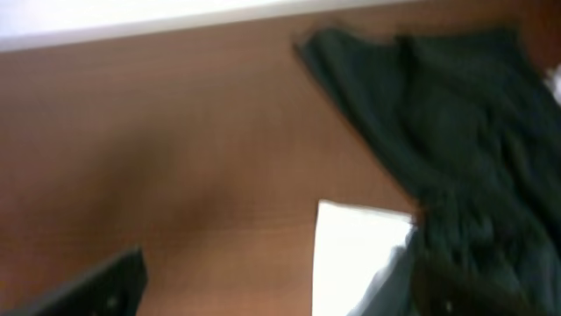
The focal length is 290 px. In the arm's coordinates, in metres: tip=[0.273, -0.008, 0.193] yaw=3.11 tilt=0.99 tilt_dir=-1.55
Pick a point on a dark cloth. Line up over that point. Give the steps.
Dark cloth: pixel (444, 100)
Going straight down, the gripper lands at: (295, 309)
Error right in the picture ≈ 0.177 m
Error up in the picture ≈ 0.209 m
Picture right, in the arm's axes = (cos(yaw), sin(yaw)) = (cos(3.11), sin(3.11)) = (-1.000, 0.032)
Picture up, in the arm's axes = (-sin(yaw), cos(yaw)) = (-0.032, -1.000)
Move = error right · picture right + error up · picture up = 0.177 · (-1.000, 0.032) + 0.209 · (-0.032, -1.000) = (-0.184, -0.203) m
New position = tip + move = (0.273, -0.008) + (-0.184, -0.203) = (0.089, -0.211) m
Distance to move = √((-0.184)² + (-0.203)²) = 0.274 m
Lined up to begin with (within 0.02 m)? 0.274 ≥ 0.02, so no
